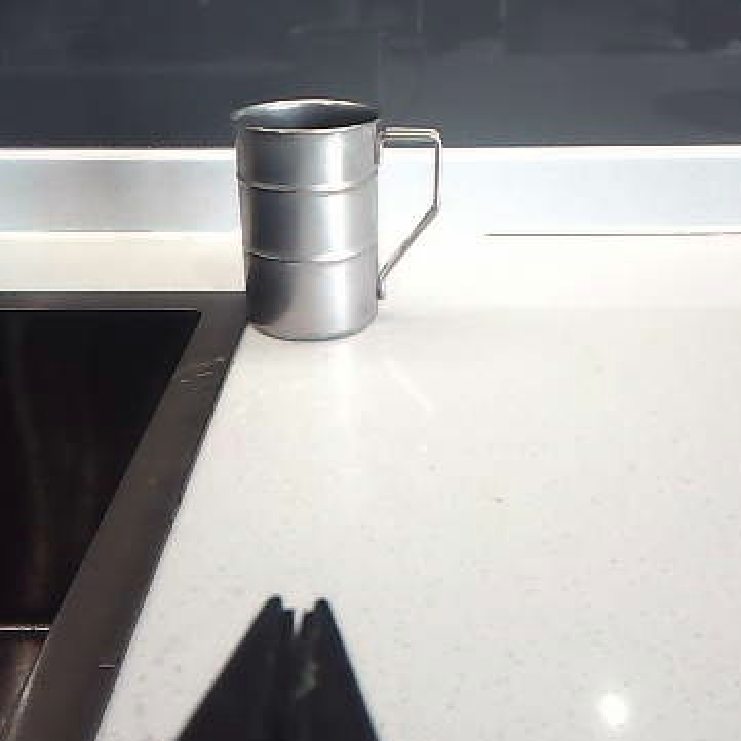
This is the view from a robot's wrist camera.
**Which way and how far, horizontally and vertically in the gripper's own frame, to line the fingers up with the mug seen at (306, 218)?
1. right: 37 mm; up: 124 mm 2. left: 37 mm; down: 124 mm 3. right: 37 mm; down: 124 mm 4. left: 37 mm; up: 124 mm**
2

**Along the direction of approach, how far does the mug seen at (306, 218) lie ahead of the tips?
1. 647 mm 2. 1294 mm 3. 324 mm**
3

